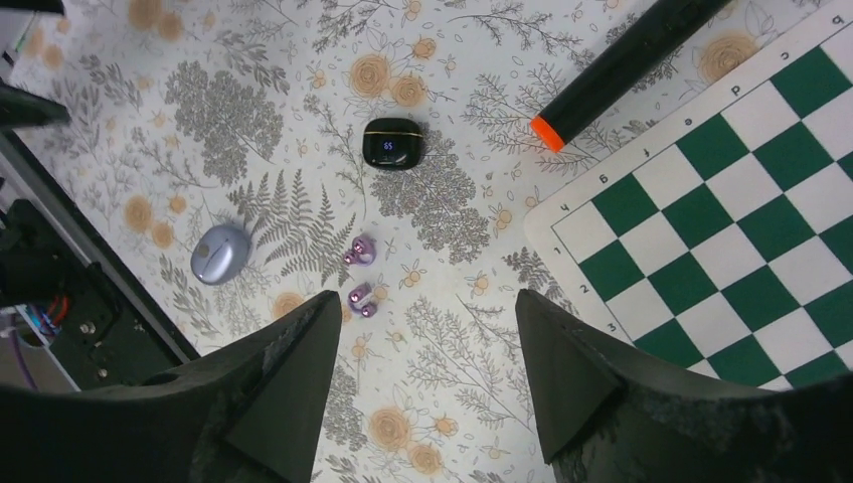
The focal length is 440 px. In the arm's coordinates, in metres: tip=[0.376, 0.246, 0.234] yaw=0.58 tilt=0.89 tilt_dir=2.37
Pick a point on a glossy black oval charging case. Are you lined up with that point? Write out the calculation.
Glossy black oval charging case: at (392, 148)
Where the gripper would land, going straight down: (504, 264)
Error right in the picture ~ -0.091 m
Error up in the picture ~ 0.099 m
Picture right, in the arm's axes = (cos(yaw), sin(yaw)) = (cos(0.58), sin(0.58)) = (0.836, 0.548)
Picture up, in the arm's axes = (-sin(yaw), cos(yaw)) = (-0.548, 0.836)
Move = error right * picture right + error up * picture up = -0.091 * (0.836, 0.548) + 0.099 * (-0.548, 0.836) = (-0.130, 0.033) m
Target = tip + move = (0.376, 0.246) + (-0.130, 0.033) = (0.246, 0.279) m
Length of the move = sqrt((-0.130)**2 + 0.033**2) = 0.134 m
Lined up (within 0.02 m)? 0.134 >= 0.02, so no
